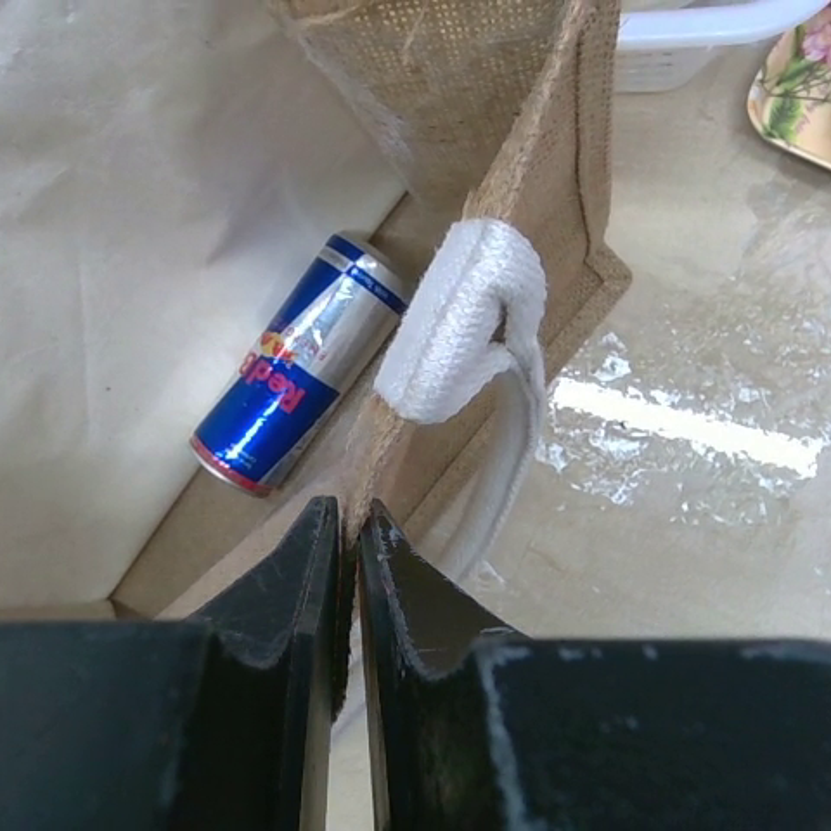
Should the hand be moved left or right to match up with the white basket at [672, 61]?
right
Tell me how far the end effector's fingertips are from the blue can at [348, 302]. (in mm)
194 mm
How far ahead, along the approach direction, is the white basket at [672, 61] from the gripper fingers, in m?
0.235 m
